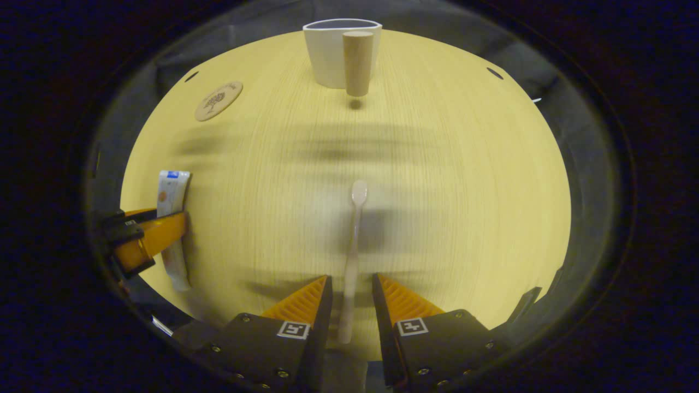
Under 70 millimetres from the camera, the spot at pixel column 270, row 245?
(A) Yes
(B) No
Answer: (B)
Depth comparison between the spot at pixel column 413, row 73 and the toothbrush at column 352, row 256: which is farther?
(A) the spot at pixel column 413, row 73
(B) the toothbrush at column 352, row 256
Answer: (A)
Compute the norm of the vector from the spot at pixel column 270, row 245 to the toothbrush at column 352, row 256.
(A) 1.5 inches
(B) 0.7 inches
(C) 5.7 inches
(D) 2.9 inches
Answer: (D)
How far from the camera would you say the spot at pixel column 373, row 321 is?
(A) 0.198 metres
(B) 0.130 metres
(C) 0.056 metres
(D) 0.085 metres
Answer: (B)
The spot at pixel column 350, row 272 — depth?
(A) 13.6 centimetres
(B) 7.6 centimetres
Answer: (A)
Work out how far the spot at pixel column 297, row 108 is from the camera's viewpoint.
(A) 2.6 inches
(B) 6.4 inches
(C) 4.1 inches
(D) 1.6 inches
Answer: (B)
